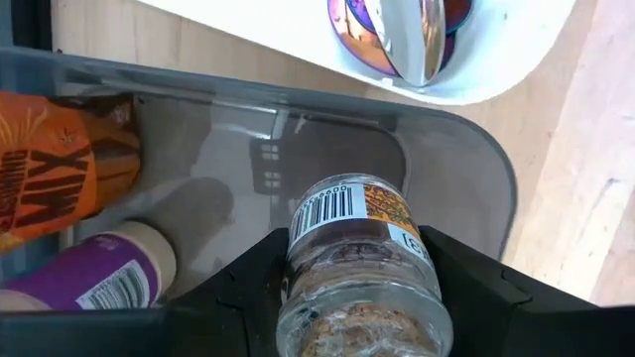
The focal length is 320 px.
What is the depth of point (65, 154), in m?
0.120
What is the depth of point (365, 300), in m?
0.067
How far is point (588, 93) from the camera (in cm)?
14.6
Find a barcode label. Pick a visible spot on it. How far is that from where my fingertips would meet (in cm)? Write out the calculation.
Where the fingertips would meet: pixel (350, 238), depth: about 11.0 cm
Barcode label: pixel (335, 204), depth: about 9.2 cm
Ahead = object depth - fingertip depth = 9.2 - 11.0 = -1.8 cm
Right of the fingertips: about -0.6 cm
Down from the fingertips: about -1.2 cm
Total distance = sqrt(ahead^2 + right^2 + down^2) = sqrt((-1.8)^2 + (-0.6)^2 + (-1.2)^2) = 2.2 cm
